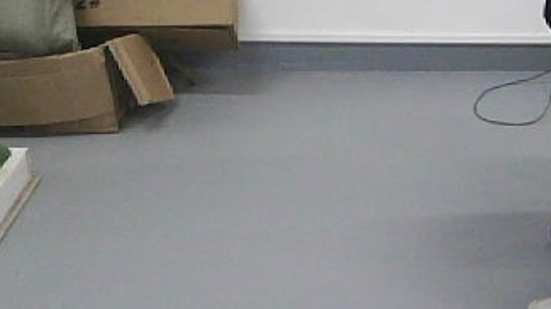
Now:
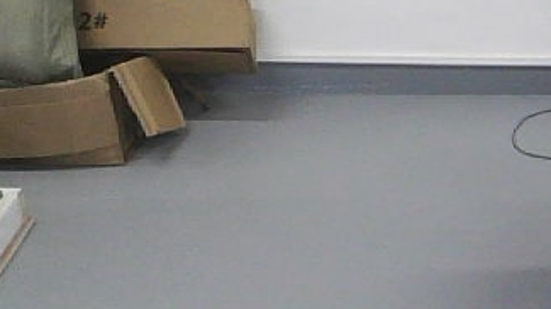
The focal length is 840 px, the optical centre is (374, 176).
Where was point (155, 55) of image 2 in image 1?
[145, 32]
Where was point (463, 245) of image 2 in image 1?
[427, 195]
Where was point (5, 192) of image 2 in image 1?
[14, 151]
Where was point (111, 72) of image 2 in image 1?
[106, 46]
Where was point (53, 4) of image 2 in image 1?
out of view
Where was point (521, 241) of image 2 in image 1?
[478, 192]
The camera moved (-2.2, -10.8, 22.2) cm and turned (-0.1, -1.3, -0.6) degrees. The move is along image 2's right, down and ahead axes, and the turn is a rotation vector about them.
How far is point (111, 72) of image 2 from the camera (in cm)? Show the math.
In image 1: (106, 46)
Lens distortion: small
Without the rotation = (106, 46) rotated by (0.1, 1.3, 0.6) degrees = (128, 43)
Disparity in y = 43 - 72 = -29 px
Pixels from centre = 43 - 176 = -133 px
Depth = (focal length * move down - pixels from centre * move ahead) / disparity = (840 * (-10.8) - (-133) * 22.2) / (-29) = (-9072 - (-2952.6)) / (-29) = -6119.4 / (-29) = 211.0 cm
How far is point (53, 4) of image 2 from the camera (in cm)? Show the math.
In image 1: out of view, so can't triangulate
Depth by eye ≈ 210.0 cm
